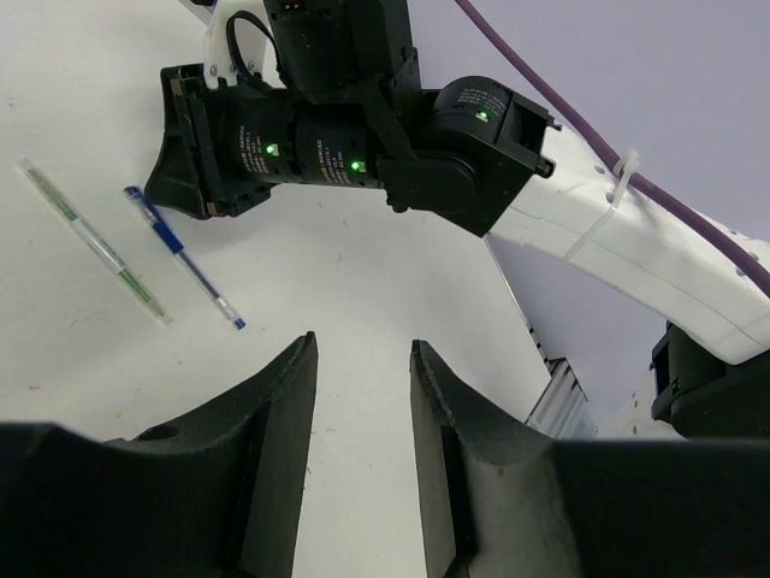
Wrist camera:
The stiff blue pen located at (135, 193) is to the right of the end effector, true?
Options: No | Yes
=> No
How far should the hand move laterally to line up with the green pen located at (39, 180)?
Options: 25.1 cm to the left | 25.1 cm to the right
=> 25.1 cm to the left
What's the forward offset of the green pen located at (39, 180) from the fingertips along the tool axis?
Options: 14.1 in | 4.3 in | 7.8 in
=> 7.8 in
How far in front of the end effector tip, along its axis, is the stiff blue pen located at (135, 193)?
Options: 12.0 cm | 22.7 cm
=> 22.7 cm
